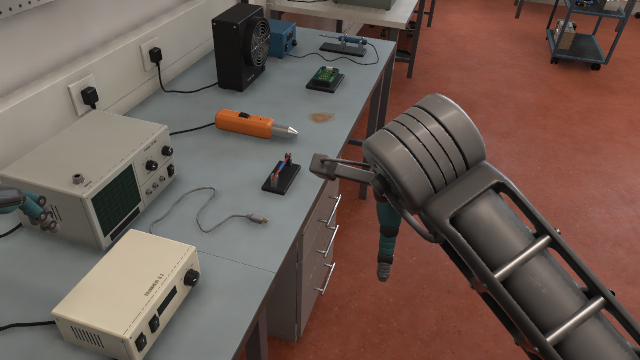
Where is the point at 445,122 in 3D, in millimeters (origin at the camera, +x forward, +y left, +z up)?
(322, -90, 41)

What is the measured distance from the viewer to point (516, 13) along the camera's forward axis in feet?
16.102

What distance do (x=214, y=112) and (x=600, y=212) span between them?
211.5 centimetres

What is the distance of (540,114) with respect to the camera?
10.560 ft

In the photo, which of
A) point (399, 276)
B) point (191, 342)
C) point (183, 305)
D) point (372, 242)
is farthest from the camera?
point (372, 242)

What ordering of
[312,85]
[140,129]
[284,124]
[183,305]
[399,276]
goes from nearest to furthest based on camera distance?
[183,305]
[140,129]
[284,124]
[312,85]
[399,276]

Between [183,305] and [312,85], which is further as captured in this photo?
[312,85]

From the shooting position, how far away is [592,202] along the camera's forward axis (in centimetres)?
245.0

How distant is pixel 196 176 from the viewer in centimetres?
111.1

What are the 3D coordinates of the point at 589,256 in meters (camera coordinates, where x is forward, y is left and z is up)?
(2.127, -1.278, -0.363)

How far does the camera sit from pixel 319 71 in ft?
5.092

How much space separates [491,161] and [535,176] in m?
0.258

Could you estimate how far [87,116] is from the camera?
1.027 metres

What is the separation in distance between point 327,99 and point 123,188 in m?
0.747

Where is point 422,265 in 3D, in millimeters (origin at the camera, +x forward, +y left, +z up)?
(2039, -466, -389)

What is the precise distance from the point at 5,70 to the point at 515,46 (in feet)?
14.026

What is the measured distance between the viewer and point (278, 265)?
89.6 centimetres

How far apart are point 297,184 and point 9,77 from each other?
27.28 inches

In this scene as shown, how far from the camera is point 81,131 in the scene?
0.977m

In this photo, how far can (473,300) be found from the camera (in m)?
1.896

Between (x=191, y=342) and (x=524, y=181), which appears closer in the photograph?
(x=191, y=342)

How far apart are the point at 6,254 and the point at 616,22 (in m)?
5.966

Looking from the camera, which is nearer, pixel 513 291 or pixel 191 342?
pixel 513 291
